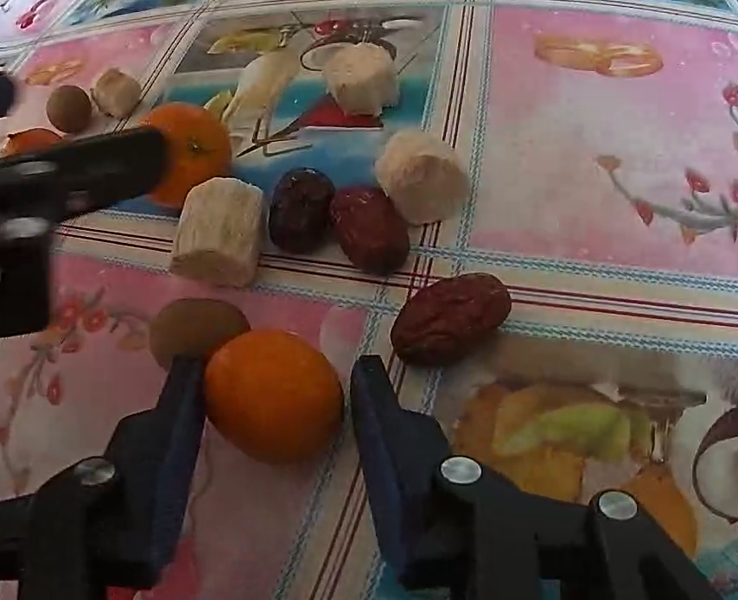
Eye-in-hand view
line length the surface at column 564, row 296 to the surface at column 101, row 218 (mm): 163
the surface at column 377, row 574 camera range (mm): 110
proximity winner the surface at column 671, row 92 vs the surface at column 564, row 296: surface at column 564, row 296
